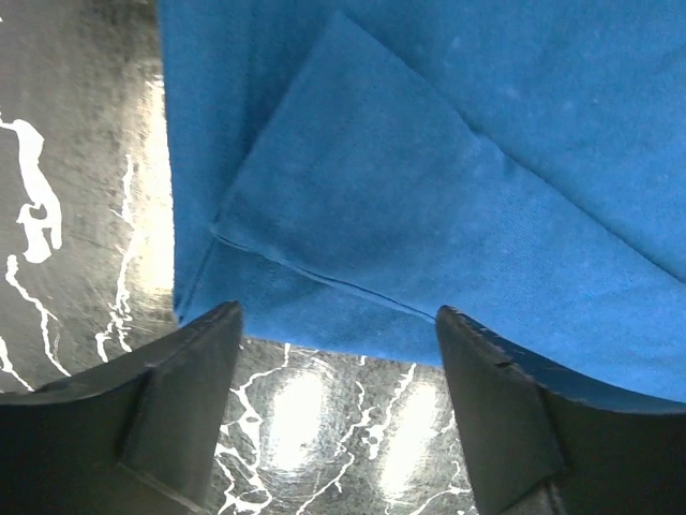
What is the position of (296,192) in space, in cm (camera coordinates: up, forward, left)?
(2.3, 14.1, 1.6)

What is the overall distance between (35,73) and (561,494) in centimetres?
17.5

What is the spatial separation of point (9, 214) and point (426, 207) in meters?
0.15

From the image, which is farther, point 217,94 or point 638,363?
point 638,363

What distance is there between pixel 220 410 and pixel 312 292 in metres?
0.06

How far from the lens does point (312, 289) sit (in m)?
0.17

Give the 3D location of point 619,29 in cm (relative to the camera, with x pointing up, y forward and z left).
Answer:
(8.0, 14.4, -9.5)

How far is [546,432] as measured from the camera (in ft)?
0.23

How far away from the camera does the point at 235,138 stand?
14.1cm

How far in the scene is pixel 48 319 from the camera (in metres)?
0.17

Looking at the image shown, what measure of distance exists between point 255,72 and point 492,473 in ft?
0.44

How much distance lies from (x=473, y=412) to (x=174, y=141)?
4.91 inches

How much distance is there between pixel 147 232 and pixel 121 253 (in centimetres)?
1.4

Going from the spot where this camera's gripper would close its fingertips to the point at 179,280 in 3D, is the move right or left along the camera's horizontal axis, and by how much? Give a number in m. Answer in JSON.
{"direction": "left", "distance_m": 0.061}

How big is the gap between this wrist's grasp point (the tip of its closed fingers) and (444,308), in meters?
0.04

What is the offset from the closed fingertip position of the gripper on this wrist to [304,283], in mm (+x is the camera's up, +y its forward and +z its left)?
(10, 20, 14)

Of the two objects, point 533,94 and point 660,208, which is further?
point 660,208

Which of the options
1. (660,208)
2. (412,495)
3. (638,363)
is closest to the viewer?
(660,208)

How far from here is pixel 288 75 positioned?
0.14 metres

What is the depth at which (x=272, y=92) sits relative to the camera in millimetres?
138

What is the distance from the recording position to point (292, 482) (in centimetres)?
23.3

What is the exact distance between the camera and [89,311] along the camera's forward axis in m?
0.17

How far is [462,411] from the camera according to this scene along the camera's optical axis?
0.395ft

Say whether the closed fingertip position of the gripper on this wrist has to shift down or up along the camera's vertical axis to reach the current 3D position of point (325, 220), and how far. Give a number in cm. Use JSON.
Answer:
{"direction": "up", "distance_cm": 3.4}

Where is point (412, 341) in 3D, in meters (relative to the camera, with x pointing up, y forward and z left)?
(-0.036, 0.188, -0.030)

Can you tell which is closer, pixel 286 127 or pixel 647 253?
pixel 286 127

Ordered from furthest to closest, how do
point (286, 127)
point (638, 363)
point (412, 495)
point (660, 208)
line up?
point (412, 495) → point (638, 363) → point (660, 208) → point (286, 127)
